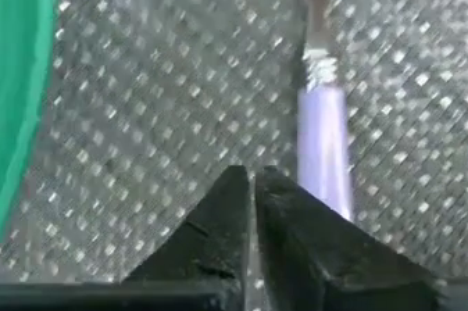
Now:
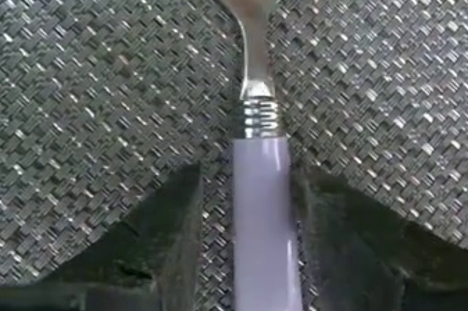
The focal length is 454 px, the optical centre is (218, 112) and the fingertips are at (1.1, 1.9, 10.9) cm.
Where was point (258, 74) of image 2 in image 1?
[318, 40]
